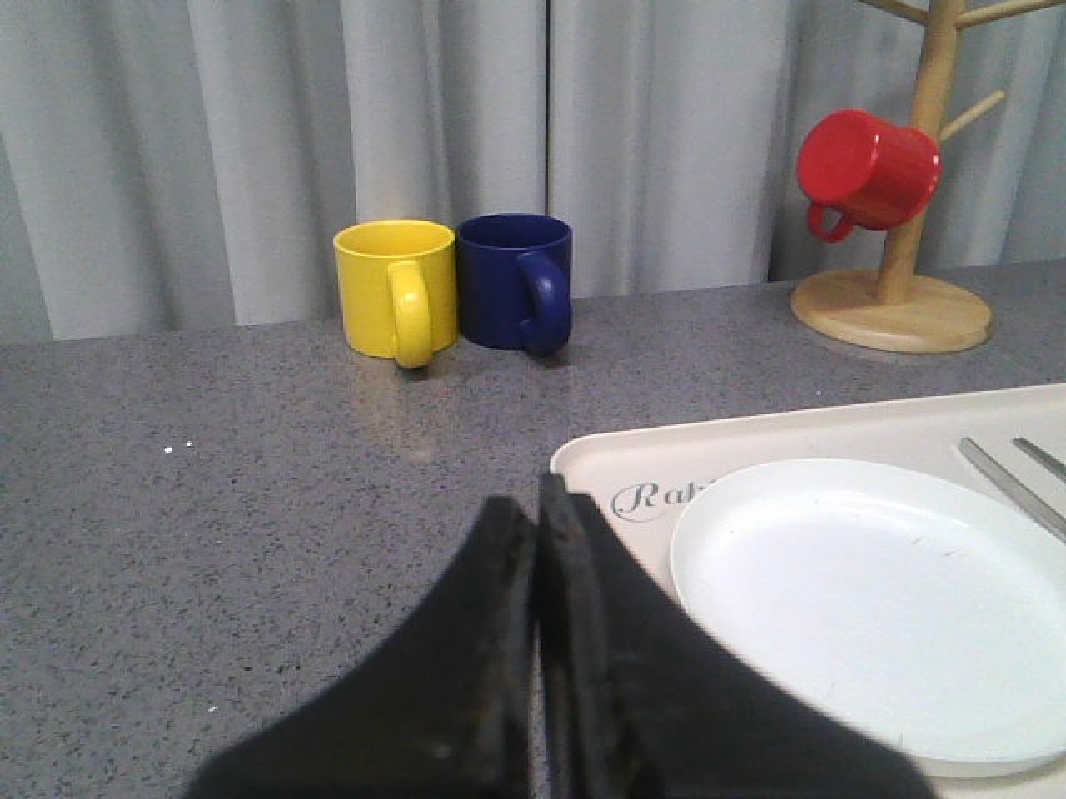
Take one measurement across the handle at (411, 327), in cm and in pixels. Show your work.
Physical size ≈ 7.4 cm
Opposite edges: (406, 261), (414, 367)
Apparent size = √((414 − 406)² + (367 − 261)²) = 106 px
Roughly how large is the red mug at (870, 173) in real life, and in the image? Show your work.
Physical size ≈ 8.5 cm
Opposite edges: (857, 108), (882, 229)
Apparent size = √((882 − 857)² + (229 − 108)²) = 124 px
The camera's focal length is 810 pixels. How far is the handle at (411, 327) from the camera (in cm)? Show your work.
Depth = focal length × physical size ÷ apparent size = 810 × 7.4 ÷ 106 = 56.5 cm
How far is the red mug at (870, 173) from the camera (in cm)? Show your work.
Depth = focal length × physical size ÷ apparent size = 810 × 8.5 ÷ 124 = 55.5 cm
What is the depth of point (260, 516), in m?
0.43
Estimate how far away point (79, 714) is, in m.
0.32
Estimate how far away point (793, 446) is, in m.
0.49
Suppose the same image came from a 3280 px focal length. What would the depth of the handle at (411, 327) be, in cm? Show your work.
Depth = focal length × physical size ÷ apparent size = 3280 × 7.4 ÷ 106 = 229.0 cm
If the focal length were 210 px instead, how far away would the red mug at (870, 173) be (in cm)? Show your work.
Depth = focal length × physical size ÷ apparent size = 210 × 8.5 ÷ 124 = 14.4 cm
